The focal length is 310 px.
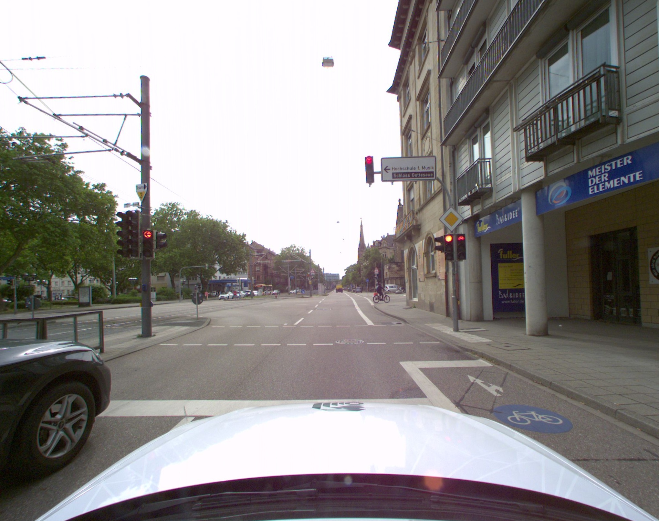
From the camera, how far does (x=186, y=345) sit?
26.6 ft

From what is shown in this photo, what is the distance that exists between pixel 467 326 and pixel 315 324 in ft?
18.7

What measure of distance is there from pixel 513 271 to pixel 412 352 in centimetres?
760

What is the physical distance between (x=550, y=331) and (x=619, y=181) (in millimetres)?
4315

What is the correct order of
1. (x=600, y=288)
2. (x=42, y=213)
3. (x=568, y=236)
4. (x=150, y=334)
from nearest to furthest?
(x=150, y=334) → (x=600, y=288) → (x=568, y=236) → (x=42, y=213)

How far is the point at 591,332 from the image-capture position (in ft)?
26.9

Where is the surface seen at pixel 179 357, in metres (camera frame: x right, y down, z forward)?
(-3.22, 2.08, 6.64)

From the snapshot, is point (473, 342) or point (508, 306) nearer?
point (473, 342)

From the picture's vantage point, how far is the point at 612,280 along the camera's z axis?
1084 centimetres

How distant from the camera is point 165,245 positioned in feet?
32.4

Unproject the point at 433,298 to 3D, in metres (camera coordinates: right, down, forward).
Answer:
(5.15, 1.89, 15.41)

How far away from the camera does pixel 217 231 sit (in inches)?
2693

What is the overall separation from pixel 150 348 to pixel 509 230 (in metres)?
12.7

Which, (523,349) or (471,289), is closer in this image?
(523,349)

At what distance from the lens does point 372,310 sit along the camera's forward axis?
68.1 feet

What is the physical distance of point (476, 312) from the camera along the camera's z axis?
466 inches

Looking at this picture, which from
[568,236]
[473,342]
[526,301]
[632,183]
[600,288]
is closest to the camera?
[632,183]

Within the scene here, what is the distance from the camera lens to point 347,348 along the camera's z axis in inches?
290

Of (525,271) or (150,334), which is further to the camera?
(150,334)

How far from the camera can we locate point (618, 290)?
1023 cm

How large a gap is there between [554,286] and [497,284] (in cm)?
214

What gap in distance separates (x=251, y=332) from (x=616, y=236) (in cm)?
1263

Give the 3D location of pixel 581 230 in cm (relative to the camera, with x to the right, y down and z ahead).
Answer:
(915, -104, 1137)
